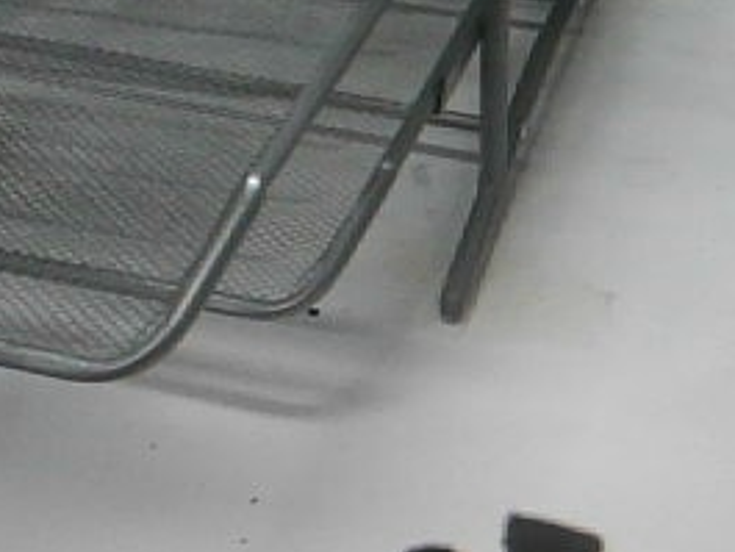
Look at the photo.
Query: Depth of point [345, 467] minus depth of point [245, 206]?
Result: 71 mm.
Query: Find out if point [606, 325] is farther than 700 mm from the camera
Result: No.
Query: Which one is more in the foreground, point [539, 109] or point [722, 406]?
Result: Point [722, 406].
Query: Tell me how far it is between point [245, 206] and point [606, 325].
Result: 161 mm.
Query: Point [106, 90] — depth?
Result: 565 mm.
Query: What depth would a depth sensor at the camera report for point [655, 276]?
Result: 479 mm.
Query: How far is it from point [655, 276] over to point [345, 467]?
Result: 136 mm.
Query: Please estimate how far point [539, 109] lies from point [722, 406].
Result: 171 mm.
